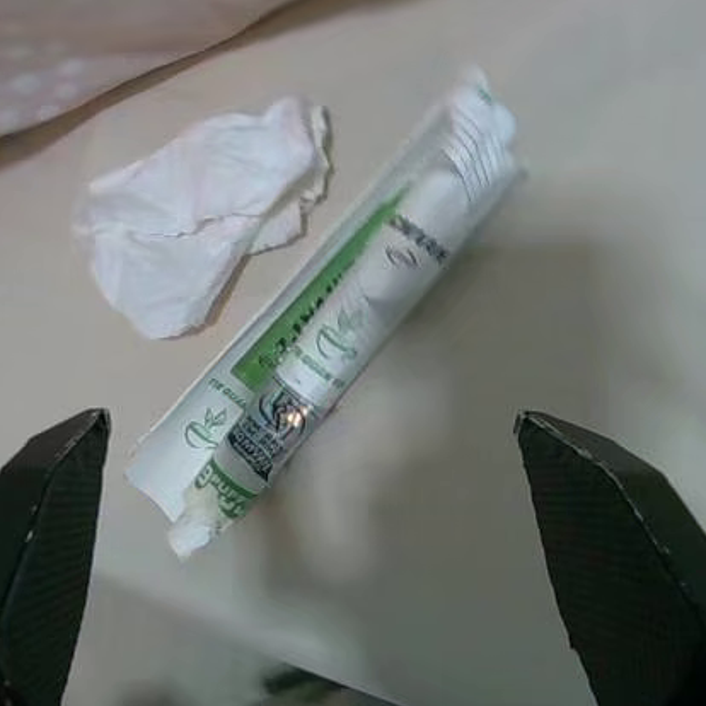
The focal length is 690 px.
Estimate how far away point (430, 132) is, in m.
0.173
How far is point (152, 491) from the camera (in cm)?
17.3
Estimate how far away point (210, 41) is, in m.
0.221
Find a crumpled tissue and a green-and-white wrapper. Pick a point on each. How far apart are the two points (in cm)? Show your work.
Crumpled tissue: pixel (198, 215), depth ~ 20.4 cm
Green-and-white wrapper: pixel (336, 311), depth ~ 16.9 cm
Gap in the image plane ~ 4.7 cm
Depth gap = 20.4 - 16.9 = 3.5 cm
Distance = sqrt(gap in the image plane**2 + depth gap**2) = sqrt(4.7**2 + 3.5**2) = 5.9 cm
